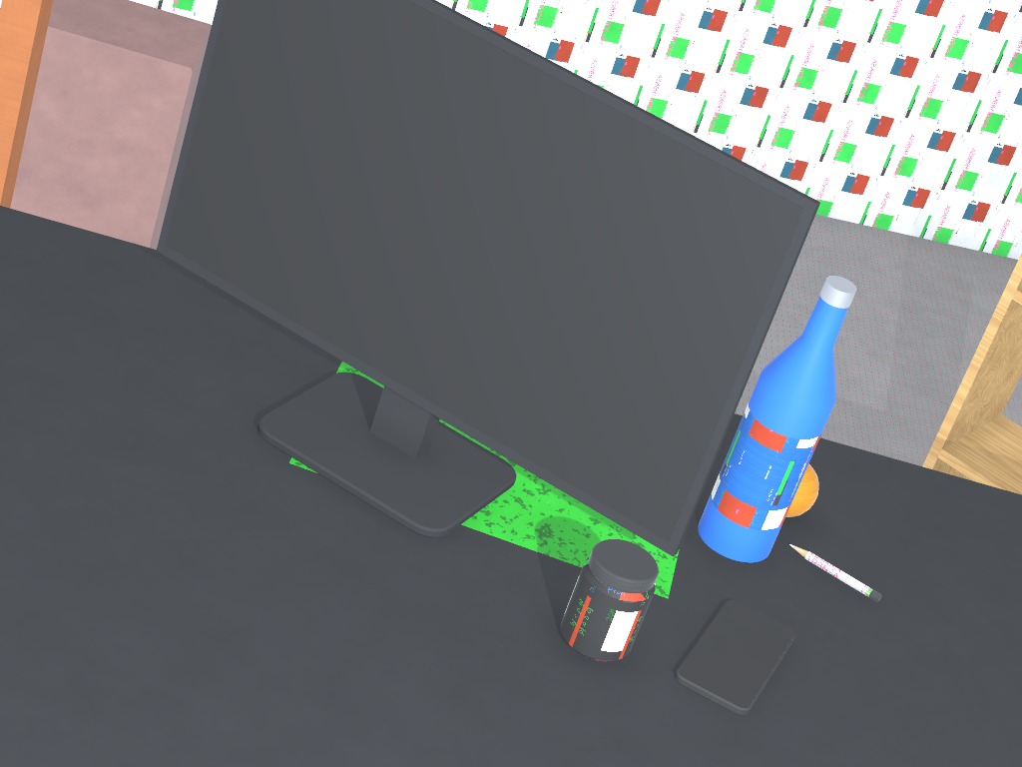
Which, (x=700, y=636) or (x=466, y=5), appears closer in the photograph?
(x=700, y=636)

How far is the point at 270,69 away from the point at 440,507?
43.9 cm

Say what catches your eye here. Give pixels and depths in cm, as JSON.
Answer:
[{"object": "bottle", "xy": [777, 435], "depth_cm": 223.6}, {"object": "monitor", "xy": [478, 261], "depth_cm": 215.1}]

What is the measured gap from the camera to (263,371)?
2.348m

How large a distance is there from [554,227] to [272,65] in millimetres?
318

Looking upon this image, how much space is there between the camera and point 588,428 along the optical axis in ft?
7.060

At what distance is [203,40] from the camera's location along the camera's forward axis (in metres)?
3.836

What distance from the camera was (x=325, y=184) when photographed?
2.209m

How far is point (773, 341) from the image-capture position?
479.6 centimetres

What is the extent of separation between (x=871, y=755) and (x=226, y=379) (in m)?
0.720

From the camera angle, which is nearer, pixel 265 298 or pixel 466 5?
pixel 265 298

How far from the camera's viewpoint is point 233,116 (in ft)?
7.338

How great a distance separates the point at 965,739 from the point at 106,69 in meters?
2.066

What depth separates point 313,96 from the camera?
218.2 cm

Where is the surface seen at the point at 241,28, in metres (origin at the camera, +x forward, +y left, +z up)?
(2.198, 0.251, 0.330)

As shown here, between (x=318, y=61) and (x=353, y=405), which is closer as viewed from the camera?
(x=318, y=61)

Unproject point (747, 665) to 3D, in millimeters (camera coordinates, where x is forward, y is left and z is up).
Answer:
(2154, -215, -257)

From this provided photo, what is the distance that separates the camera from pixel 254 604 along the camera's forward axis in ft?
6.669
